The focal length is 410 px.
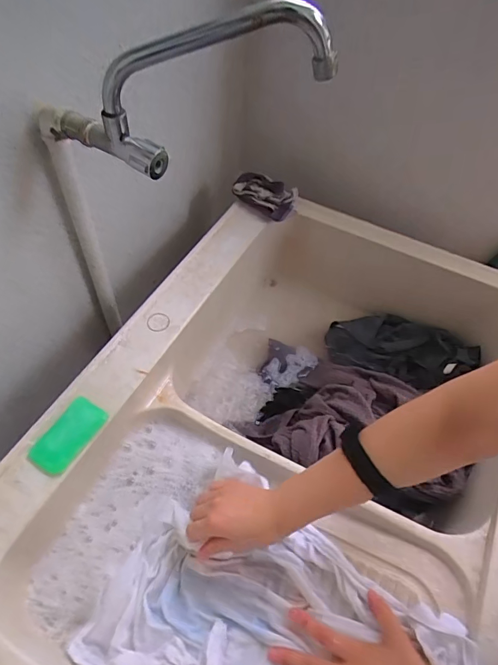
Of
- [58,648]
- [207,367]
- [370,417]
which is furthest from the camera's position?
[207,367]

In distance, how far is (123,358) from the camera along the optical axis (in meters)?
0.60

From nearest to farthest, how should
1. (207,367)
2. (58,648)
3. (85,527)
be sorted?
(58,648) < (85,527) < (207,367)

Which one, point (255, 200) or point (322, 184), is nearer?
point (255, 200)

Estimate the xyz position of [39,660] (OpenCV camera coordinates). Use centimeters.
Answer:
(-21.6, 33.7, 41.8)

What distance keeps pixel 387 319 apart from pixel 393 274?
0.09 m

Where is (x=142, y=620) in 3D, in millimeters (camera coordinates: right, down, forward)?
(-130, 350, 499)

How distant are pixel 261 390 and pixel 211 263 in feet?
0.82

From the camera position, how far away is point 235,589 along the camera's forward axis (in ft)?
1.69

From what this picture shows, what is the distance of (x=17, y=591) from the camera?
19.59 inches

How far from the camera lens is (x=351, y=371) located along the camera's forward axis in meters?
0.77

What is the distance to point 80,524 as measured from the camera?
21.79 inches

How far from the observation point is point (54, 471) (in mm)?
499

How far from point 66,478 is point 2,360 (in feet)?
0.74

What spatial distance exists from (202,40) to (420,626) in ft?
2.01

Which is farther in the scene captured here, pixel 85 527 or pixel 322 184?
pixel 322 184

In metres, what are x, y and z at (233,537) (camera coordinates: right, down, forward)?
(-0.018, 0.228, 0.461)

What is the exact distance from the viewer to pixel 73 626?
0.49 meters

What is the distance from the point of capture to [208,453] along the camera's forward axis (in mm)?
621

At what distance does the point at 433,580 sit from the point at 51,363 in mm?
651

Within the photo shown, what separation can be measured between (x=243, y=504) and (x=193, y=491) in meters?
0.14

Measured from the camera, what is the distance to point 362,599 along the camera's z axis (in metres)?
0.49

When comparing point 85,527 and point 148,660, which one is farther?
point 85,527
